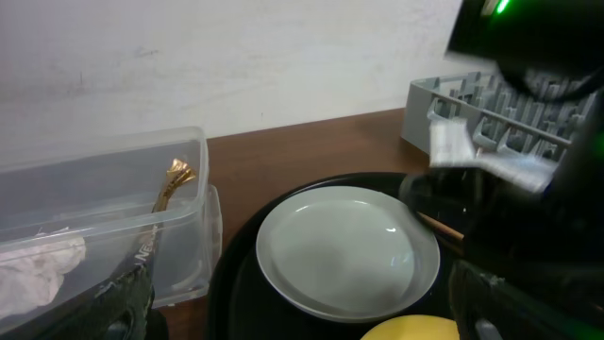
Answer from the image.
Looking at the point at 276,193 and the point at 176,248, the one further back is the point at 276,193.
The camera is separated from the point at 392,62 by 66 cm.
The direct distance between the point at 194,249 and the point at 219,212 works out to 13 cm.
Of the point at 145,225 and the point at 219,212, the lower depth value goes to the point at 145,225.
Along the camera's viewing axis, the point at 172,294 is 28 cm out.
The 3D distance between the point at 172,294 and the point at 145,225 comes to 9 cm.
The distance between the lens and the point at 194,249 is 27 cm.
